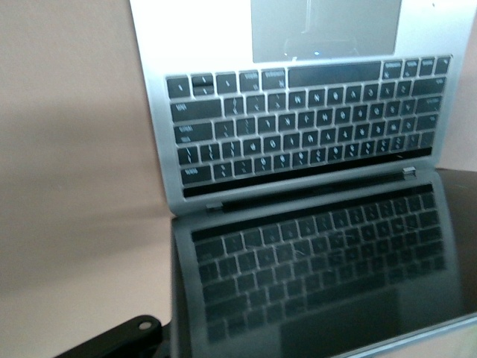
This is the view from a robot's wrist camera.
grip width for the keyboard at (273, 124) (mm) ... 102
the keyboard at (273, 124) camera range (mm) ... 256
